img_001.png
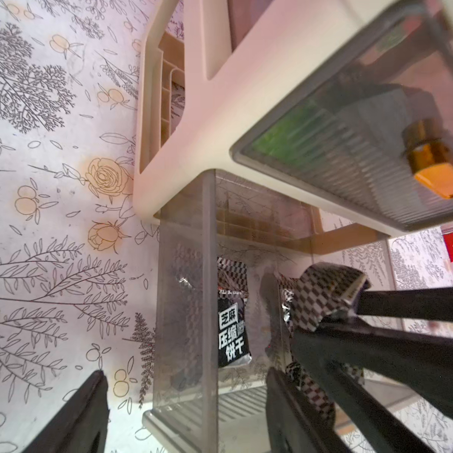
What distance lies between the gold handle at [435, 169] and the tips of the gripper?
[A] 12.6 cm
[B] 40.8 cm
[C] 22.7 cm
[A]
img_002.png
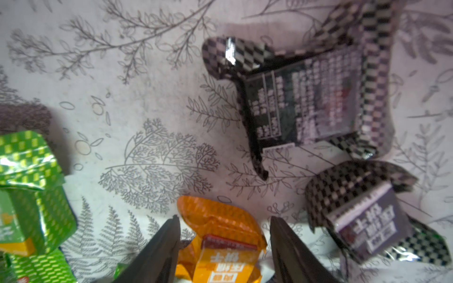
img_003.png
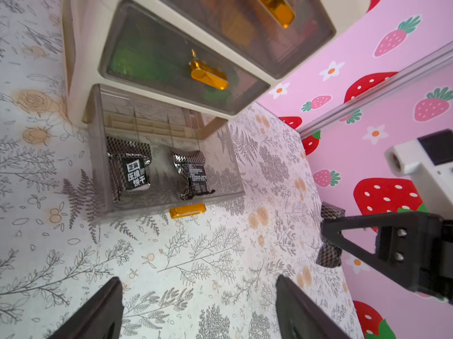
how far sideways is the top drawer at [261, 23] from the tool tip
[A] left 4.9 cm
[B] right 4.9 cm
[B]
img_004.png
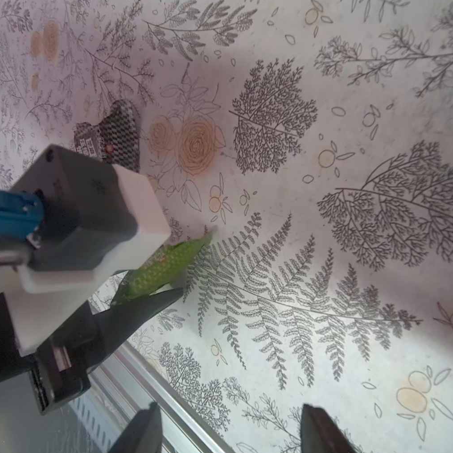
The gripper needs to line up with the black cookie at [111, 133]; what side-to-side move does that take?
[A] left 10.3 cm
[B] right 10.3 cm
[A]
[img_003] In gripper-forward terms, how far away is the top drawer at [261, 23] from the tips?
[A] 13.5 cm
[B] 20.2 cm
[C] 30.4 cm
[A]
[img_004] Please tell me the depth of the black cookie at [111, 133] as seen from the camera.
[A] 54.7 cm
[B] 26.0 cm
[B]
